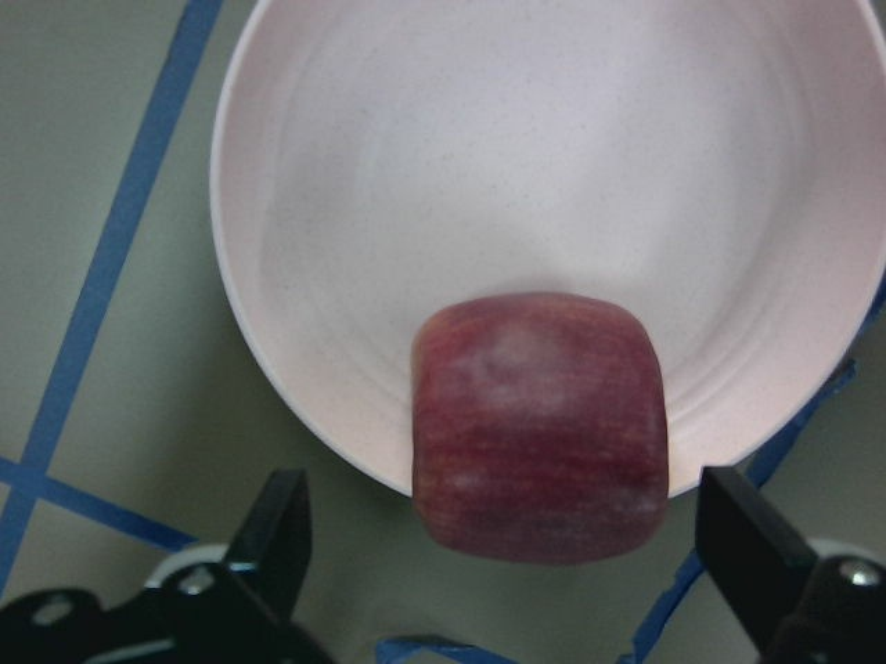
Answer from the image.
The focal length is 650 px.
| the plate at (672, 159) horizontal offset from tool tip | 5.5 cm right. |
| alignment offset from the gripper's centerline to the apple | 0.9 cm right, 1.8 cm up. |
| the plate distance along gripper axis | 6.3 cm. |
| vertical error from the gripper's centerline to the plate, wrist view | 8.1 cm up. |
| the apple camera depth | 15.0 cm. |
